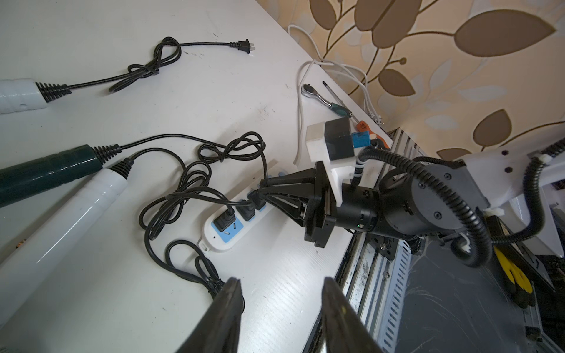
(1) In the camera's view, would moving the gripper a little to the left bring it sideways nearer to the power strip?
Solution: yes
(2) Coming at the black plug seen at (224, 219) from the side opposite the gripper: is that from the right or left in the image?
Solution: left
